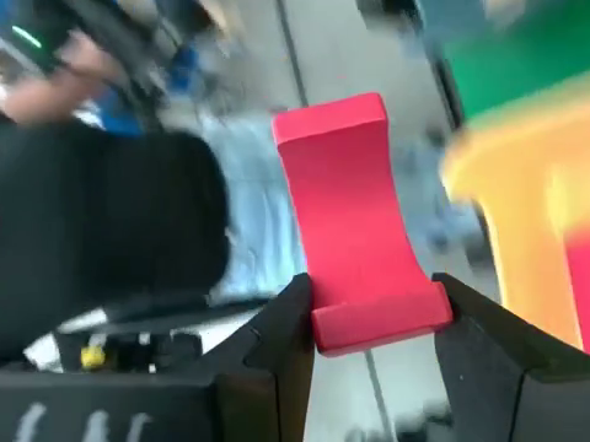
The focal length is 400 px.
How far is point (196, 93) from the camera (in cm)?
323.3
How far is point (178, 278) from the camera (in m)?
0.52
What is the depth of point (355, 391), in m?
1.85
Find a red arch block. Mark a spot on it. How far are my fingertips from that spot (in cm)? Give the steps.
Where the fingertips would meet: at (367, 291), depth: about 10.9 cm
Red arch block: at (380, 305), depth: about 8.7 cm
Forward = object depth - fingertip depth = 8.7 - 10.9 = -2.2 cm
Right of the fingertips: about 0.1 cm
Down from the fingertips: about -0.1 cm
Distance = sqrt(forward^2 + right^2 + down^2) = sqrt((-2.2)^2 + 0.1^2 + (-0.1)^2) = 2.2 cm
